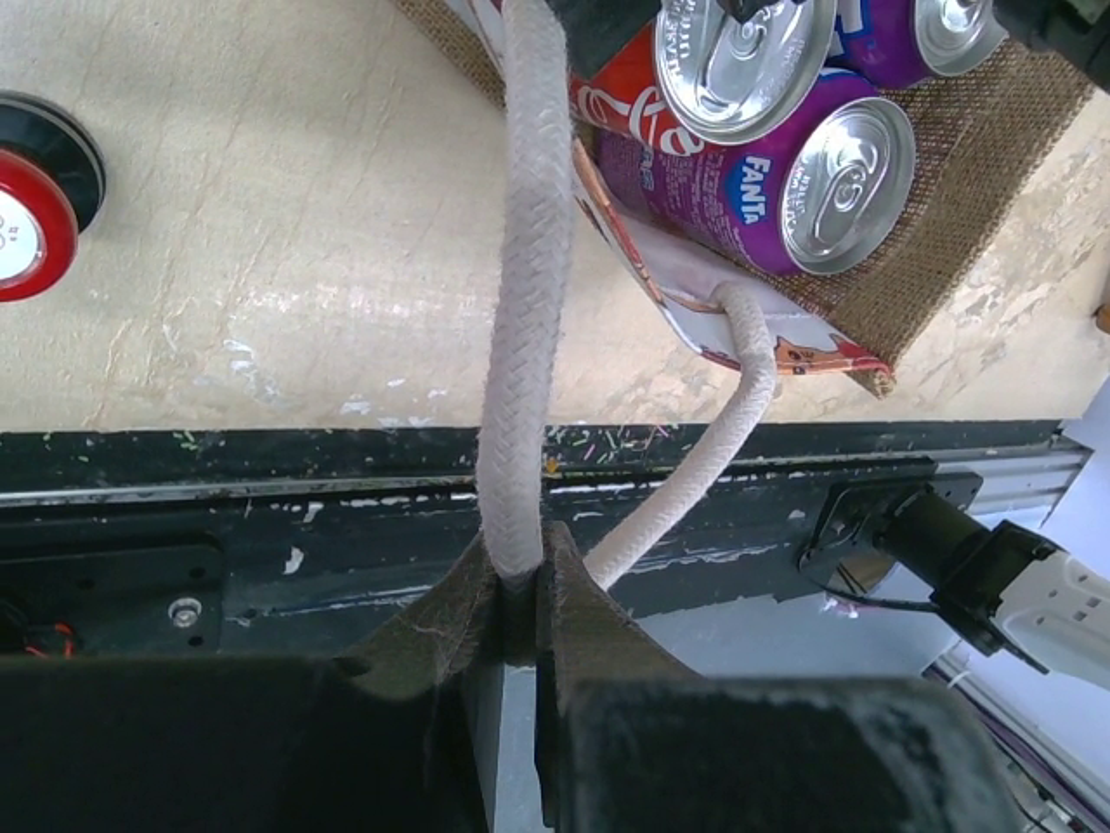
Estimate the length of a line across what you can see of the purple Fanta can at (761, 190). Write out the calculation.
Real size ≈ 8.2 cm
Endpoints: (663, 218), (915, 147)
Apparent size = √((915 − 663)² + (218 − 147)²) = 262 px
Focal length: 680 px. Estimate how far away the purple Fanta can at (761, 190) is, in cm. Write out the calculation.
Distance from the camera = focal length × real size / apparent size = 680 × 8.2 / 262 = 21.3 cm
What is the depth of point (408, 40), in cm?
23.5
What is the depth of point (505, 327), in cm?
9.7
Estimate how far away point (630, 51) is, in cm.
16.8
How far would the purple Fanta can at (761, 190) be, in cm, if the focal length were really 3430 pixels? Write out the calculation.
Distance from the camera = focal length × real size / apparent size = 3430 × 8.2 / 262 = 107.4 cm
